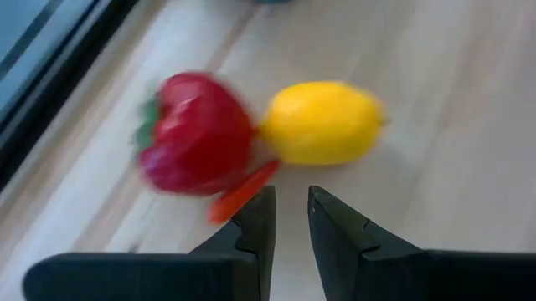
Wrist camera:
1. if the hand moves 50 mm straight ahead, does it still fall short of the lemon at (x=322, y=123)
nope
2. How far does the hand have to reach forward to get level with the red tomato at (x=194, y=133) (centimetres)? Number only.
2.3
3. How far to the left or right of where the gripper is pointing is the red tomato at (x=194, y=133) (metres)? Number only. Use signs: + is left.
0.044
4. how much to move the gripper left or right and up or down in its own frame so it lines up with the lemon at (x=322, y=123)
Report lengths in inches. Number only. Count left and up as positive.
(-0.6, 0.9)
